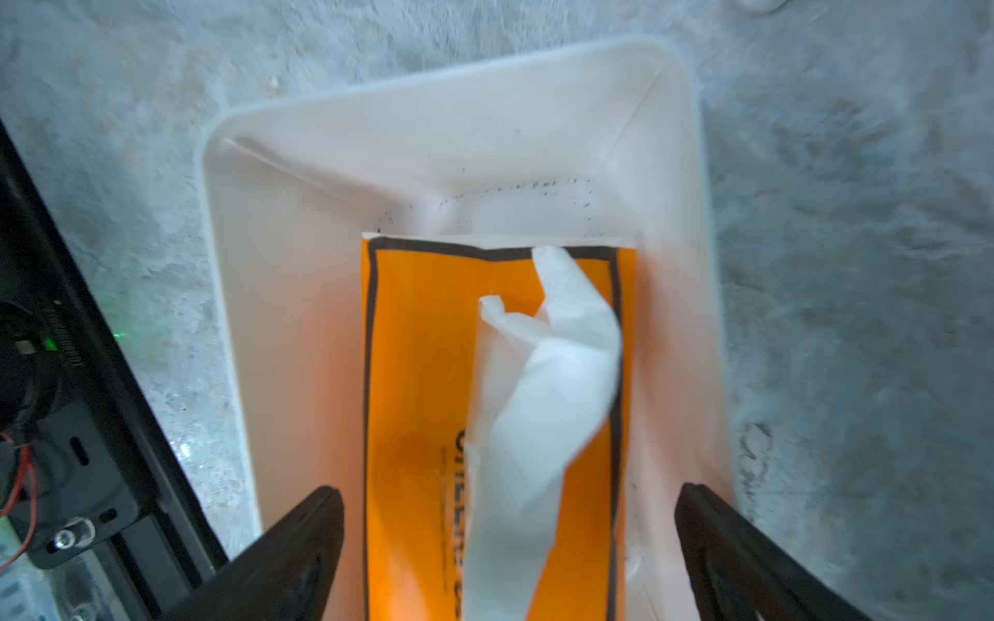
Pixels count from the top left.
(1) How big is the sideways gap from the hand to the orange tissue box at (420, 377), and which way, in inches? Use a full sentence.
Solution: Lining my fingers up with the orange tissue box at (420, 377) takes a sideways move of 1 in to the left.
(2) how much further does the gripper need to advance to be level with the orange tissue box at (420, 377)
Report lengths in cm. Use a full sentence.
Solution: The along-axis distance from the fingertips to the orange tissue box at (420, 377) works out to 2 cm.
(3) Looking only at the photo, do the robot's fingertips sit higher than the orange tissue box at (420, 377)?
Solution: No.
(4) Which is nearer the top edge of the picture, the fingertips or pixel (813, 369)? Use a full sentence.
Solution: Pixel (813, 369) is nearer the top of the picture than the fingertips.
